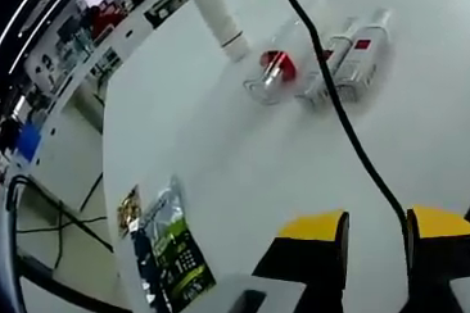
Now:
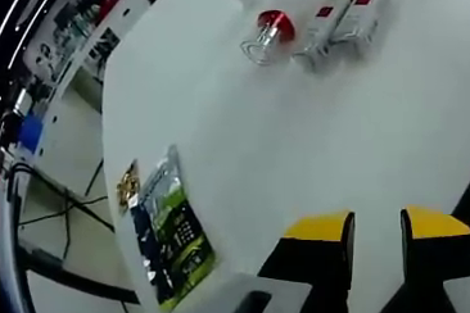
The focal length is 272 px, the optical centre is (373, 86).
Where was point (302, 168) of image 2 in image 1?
[303, 205]
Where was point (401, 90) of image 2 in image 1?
[399, 131]
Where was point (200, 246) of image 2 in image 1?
[202, 274]
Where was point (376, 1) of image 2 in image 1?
[375, 46]
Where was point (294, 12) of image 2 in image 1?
[296, 53]
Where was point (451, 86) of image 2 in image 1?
[447, 127]
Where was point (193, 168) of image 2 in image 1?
[194, 199]
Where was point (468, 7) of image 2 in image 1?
[464, 47]
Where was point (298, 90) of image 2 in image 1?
[299, 129]
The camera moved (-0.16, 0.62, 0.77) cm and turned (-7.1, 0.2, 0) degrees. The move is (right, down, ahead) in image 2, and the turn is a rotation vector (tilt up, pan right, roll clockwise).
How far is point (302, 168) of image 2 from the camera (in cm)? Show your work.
Same point in image 1: (303, 205)
Lens distortion: too large to triangulate
Estimated depth ≈ 19.3 cm
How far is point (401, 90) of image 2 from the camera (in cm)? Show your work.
Same point in image 1: (399, 131)
Lens distortion: small
With the camera's turn undone = (399, 131) rotated by (7.1, -0.2, 0) degrees = (398, 97)
Disparity in y = 97 - 90 = 7 px, too small to triangulate
Estimated depth ≈ 21.2 cm
